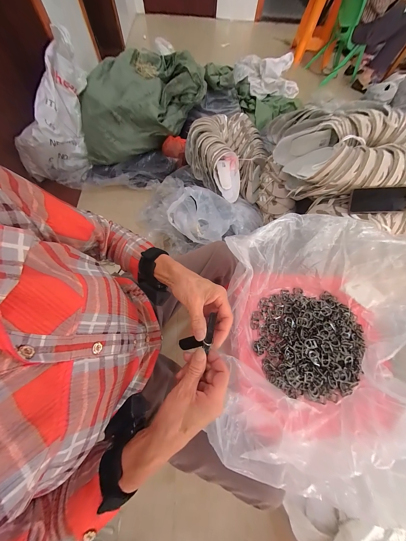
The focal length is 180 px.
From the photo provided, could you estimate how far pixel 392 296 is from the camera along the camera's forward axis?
1.128ft

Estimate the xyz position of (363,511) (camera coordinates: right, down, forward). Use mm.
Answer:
(189, 283, 207)

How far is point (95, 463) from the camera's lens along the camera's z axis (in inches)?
8.66

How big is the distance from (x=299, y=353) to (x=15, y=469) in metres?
0.37

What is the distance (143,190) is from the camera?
113.5cm

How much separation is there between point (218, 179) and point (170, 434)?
940mm

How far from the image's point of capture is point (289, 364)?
0.32 meters

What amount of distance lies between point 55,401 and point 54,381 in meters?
0.02

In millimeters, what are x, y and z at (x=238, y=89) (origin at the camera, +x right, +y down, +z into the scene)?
(252, -1274, 1242)

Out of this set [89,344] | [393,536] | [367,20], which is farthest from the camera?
[367,20]

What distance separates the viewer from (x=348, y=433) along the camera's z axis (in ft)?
0.75

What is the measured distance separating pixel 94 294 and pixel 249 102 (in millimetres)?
1730

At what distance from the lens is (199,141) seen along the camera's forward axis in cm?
84.8

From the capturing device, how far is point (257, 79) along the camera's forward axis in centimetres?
143.7

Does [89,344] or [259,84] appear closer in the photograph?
[89,344]

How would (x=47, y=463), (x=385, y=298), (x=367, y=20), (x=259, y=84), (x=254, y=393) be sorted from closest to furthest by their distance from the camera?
1. (x=47, y=463)
2. (x=254, y=393)
3. (x=385, y=298)
4. (x=259, y=84)
5. (x=367, y=20)

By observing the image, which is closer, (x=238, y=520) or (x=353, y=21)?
(x=238, y=520)

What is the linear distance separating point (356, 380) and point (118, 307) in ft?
1.39

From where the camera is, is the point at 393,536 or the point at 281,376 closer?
the point at 281,376

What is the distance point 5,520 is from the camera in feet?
0.41

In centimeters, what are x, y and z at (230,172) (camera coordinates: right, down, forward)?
(13.7, -49.4, 89.0)

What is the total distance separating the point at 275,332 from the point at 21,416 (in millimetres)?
356

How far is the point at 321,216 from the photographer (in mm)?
326
